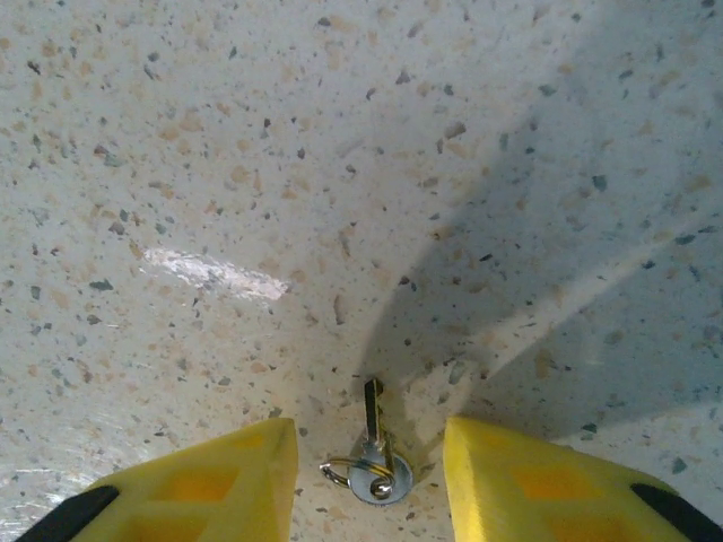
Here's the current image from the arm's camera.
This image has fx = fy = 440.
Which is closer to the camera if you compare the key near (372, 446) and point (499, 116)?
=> Point (499, 116) is in front.
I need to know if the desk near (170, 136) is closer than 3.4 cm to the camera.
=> No
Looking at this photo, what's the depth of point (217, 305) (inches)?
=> 4 in from the camera.
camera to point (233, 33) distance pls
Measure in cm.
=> Estimated at 8 cm.
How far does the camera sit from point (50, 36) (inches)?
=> Somewhere near 3 in.
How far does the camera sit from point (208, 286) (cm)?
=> Maybe 9 cm.
